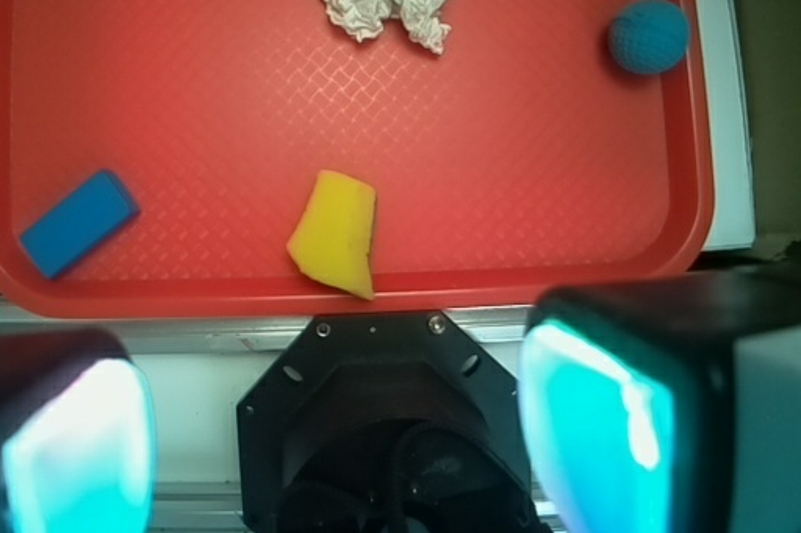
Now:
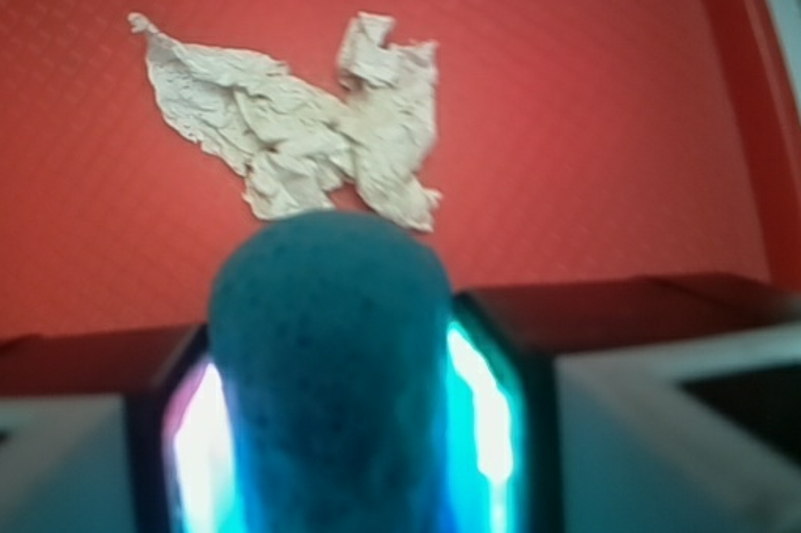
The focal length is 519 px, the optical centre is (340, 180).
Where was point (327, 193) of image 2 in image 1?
[380, 18]
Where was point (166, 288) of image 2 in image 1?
[263, 68]
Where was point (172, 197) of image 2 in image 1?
[277, 12]
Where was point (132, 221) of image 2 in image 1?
[248, 22]
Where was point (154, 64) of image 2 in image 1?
out of view
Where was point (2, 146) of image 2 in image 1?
out of view
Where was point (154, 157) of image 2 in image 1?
out of view
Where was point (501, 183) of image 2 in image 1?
[492, 41]
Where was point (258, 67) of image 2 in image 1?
out of view
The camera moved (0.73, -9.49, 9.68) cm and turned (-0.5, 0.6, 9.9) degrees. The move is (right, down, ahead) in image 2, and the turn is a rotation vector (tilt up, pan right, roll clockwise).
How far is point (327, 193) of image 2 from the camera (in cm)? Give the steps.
In image 1: (380, 18)
Lens distortion: small
Without the rotation = (380, 18) rotated by (0.5, -0.6, -9.9) degrees = (346, 9)
Parallax in y = 9 - 193 = -184 px
Pixels from centre = 9 - 180 = -171 px
Depth = (focal length * move down - pixels from centre * move ahead) / parallax = (519 * (-9.49) - (-171) * 9.68) / (-184) = (-4925.31 - (-1655.28)) / (-184) = -3270.03 / (-184) = 17.8 cm
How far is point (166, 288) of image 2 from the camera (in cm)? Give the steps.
In image 1: (263, 68)
Lens distortion: small
Without the rotation = (263, 68) rotated by (0.5, -0.6, -9.9) degrees = (239, 79)
Parallax in y = 79 - 288 = -209 px
Pixels from centre = 79 - 180 = -101 px
Depth = (focal length * move down - pixels from centre * move ahead) / parallax = (519 * (-9.49) - (-101) * 9.68) / (-209) = (-4925.31 - (-977.68)) / (-209) = -3947.63 / (-209) = 18.9 cm
